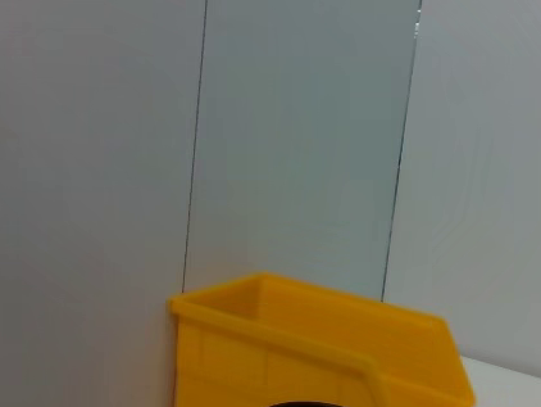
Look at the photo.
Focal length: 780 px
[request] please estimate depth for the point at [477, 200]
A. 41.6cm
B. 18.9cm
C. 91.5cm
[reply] C. 91.5cm
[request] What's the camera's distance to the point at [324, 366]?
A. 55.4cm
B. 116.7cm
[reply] A. 55.4cm
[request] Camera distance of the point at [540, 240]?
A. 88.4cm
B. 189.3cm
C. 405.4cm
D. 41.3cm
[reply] A. 88.4cm
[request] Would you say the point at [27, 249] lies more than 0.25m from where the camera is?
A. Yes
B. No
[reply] A. Yes
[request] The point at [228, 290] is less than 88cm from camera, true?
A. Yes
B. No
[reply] A. Yes
